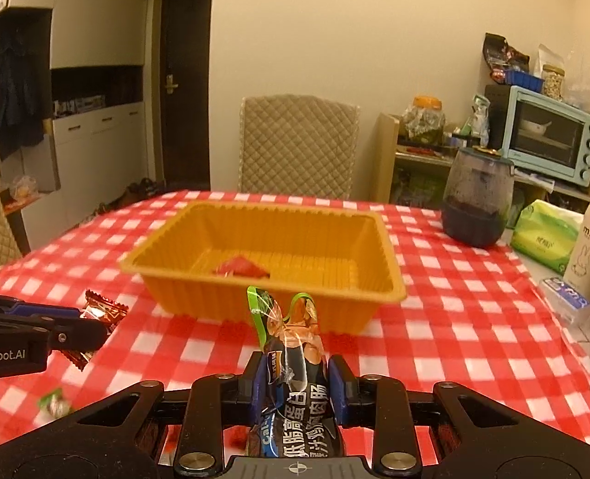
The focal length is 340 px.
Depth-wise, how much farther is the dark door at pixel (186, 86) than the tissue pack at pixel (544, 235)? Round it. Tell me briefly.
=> Around 242 centimetres, I think.
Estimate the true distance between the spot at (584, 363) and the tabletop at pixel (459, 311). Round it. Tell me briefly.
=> I'd say 18 centimetres.
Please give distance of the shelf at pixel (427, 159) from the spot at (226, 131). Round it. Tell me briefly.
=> I'd say 88 centimetres.
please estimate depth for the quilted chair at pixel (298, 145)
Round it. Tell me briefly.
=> Approximately 124 centimetres.
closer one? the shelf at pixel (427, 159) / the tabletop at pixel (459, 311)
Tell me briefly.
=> The tabletop is closer.
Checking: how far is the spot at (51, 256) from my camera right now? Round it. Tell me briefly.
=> The depth is 46 centimetres.
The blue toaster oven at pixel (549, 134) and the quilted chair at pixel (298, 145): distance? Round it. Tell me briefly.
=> 99 centimetres
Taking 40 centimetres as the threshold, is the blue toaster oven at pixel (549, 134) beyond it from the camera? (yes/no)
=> yes
